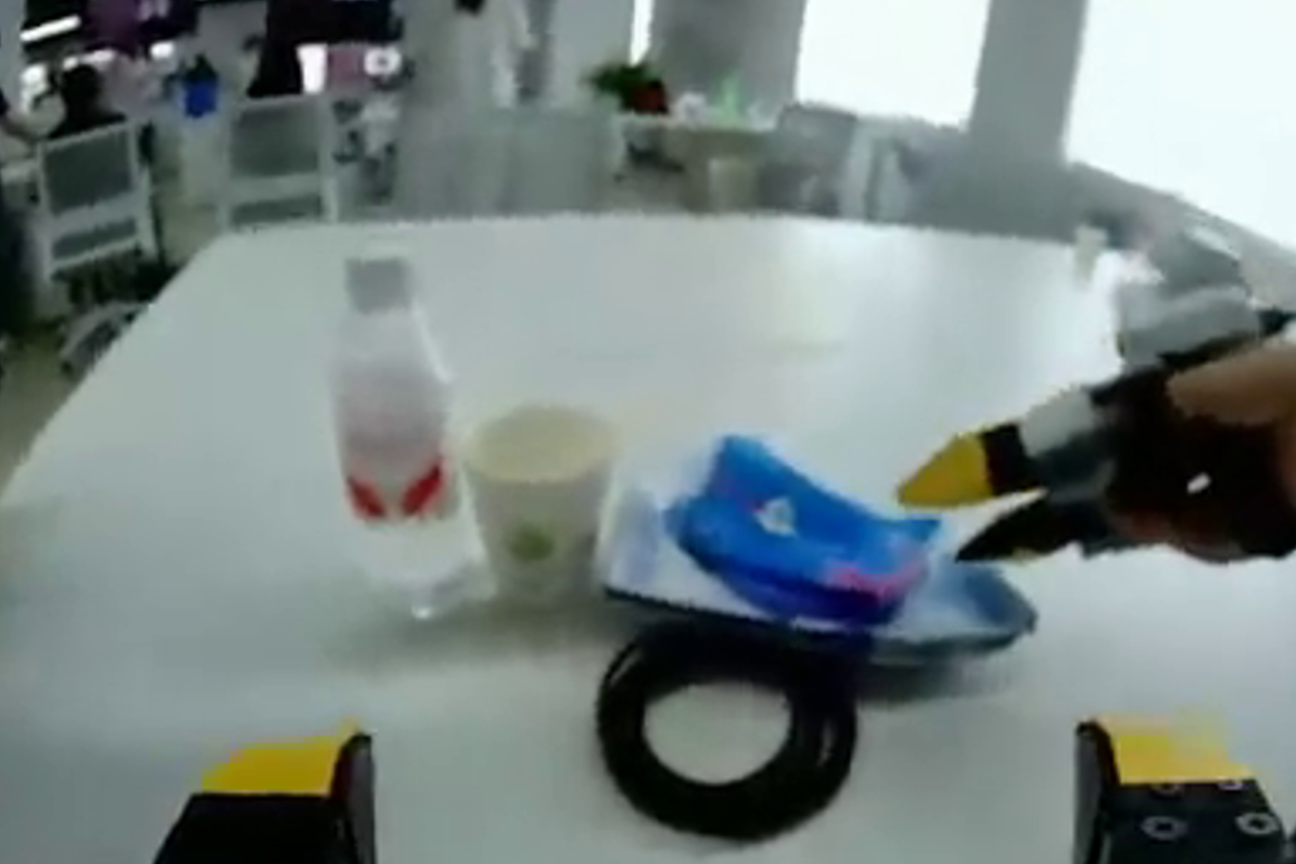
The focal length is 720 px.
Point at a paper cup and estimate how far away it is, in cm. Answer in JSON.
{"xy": [541, 460], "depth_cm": 32.6}
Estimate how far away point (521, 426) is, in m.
0.344
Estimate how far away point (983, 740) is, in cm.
29.5
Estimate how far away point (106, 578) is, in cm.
29.6
